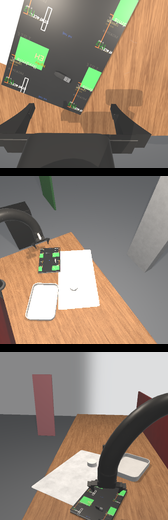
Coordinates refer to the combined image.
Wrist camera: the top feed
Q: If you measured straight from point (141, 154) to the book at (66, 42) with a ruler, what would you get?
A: 1681 mm
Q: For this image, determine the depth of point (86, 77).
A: 245 mm
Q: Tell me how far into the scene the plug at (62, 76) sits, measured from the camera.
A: 232 mm
